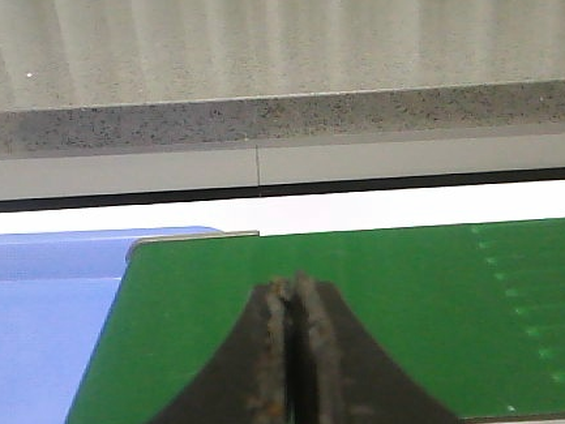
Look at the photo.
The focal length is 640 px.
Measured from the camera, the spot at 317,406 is 0.08 m away.
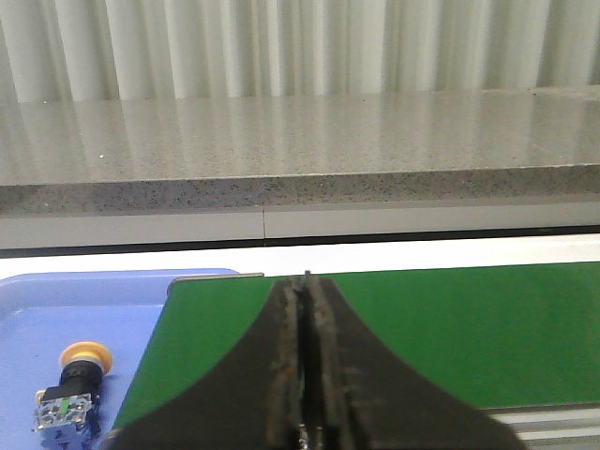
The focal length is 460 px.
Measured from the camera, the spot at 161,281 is 0.46 m away.
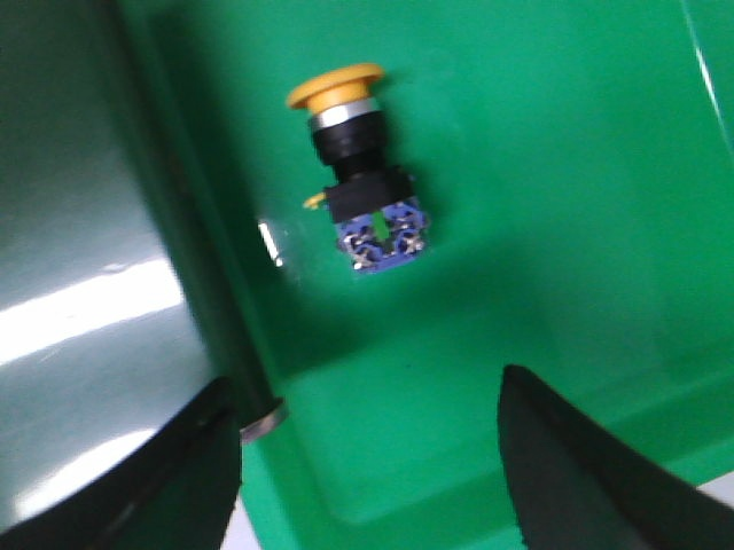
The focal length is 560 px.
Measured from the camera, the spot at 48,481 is 0.17 m away.
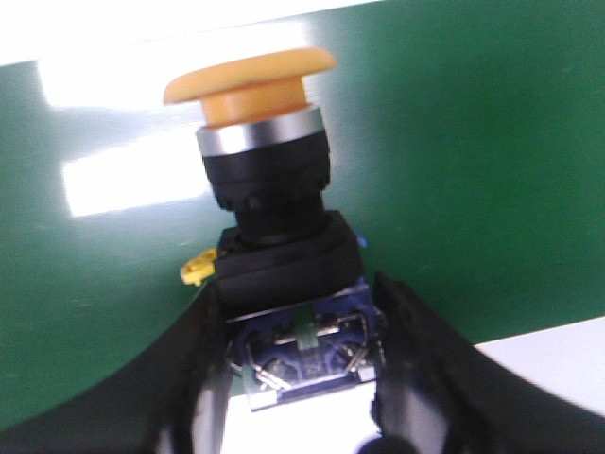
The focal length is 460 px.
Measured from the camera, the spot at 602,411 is 0.22 m away.
